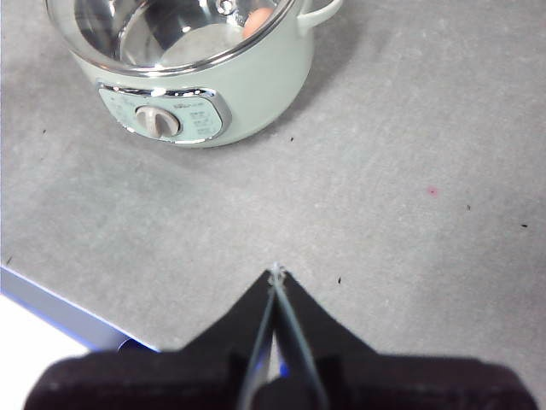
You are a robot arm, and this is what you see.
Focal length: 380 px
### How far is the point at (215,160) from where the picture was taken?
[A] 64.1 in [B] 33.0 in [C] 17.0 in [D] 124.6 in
[C] 17.0 in

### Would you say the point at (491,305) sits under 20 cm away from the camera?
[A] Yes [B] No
[B] No

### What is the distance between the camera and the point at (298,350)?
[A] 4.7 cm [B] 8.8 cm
[B] 8.8 cm

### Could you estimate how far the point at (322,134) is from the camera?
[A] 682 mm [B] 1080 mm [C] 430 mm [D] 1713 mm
[C] 430 mm

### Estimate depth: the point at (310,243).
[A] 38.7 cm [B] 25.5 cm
[A] 38.7 cm

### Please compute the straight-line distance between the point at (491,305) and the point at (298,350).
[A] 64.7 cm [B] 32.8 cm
[B] 32.8 cm

